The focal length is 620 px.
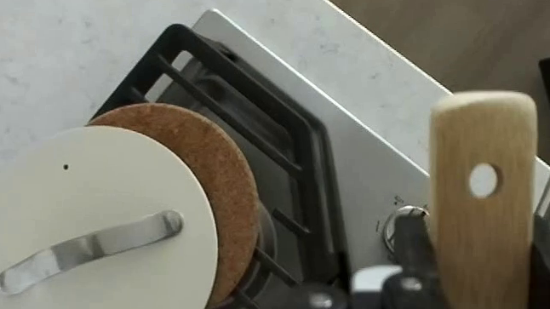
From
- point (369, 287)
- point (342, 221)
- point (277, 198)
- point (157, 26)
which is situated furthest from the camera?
point (157, 26)

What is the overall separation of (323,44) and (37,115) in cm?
27.0

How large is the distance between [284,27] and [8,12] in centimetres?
26.2

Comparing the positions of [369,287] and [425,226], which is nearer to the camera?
[369,287]

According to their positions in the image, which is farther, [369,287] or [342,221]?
[342,221]

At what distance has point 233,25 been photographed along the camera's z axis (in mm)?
572

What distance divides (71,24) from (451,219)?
21.08 inches

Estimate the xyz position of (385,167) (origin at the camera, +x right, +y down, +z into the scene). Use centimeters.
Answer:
(9.5, 1.1, 52.9)

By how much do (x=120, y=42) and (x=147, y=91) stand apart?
0.280 feet

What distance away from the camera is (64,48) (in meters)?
0.611

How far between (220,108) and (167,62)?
0.186 ft

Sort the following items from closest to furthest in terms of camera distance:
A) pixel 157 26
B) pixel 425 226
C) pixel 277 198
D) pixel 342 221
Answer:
pixel 425 226
pixel 342 221
pixel 277 198
pixel 157 26

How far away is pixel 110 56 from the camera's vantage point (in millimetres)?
601

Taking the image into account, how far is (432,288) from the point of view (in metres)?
0.121

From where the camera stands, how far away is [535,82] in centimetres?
145.4

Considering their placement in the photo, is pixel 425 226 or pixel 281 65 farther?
pixel 281 65

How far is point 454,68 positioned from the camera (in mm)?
1500

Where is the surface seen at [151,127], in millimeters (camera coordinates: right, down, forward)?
(-91, -20, 490)

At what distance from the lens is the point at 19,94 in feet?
2.010

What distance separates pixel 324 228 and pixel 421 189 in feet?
0.300

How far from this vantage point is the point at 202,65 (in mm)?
552

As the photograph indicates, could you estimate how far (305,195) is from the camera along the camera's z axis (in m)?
0.514

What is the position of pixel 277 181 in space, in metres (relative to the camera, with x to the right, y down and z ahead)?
(0.003, 0.024, 0.554)
